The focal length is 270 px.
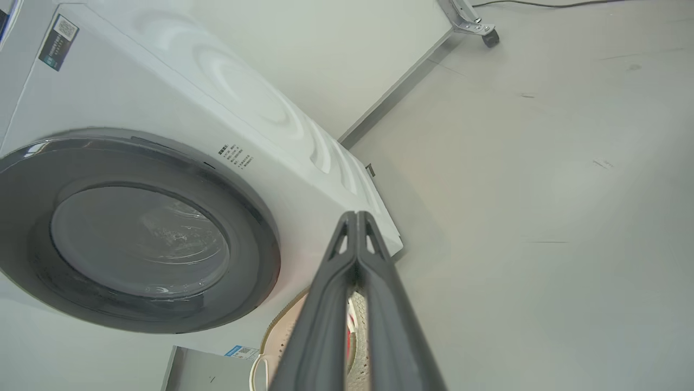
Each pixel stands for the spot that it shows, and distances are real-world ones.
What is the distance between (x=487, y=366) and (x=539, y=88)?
0.592 meters

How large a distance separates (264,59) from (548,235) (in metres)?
0.916

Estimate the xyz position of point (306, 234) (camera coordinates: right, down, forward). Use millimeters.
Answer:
(-72, 80, 533)

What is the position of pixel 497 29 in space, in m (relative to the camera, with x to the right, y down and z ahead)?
(0.503, -0.529, 0.842)

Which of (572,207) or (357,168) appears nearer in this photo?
(572,207)

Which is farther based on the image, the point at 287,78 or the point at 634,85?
the point at 287,78

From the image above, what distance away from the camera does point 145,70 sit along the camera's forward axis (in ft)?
1.075

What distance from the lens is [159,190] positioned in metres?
0.397

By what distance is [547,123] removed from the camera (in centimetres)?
54.3

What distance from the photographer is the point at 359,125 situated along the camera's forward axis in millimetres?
1155

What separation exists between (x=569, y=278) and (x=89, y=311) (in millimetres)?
818

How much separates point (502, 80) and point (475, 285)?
1.809 feet

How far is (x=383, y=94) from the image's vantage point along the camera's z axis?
1.041m

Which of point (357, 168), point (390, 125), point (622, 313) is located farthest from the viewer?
point (390, 125)

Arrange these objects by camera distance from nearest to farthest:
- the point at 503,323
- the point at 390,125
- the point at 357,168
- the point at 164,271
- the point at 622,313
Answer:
1. the point at 622,313
2. the point at 503,323
3. the point at 164,271
4. the point at 357,168
5. the point at 390,125

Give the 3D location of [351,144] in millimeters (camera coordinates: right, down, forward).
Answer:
(40, -218, 1182)

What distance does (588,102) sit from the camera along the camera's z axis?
0.501m

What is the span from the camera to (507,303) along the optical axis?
0.429 meters

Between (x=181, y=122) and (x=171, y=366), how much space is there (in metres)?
1.245

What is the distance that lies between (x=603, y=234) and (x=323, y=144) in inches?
23.00

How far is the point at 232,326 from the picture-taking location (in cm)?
65.8

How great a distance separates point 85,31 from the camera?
290 millimetres

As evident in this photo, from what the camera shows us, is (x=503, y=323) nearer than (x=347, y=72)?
Yes
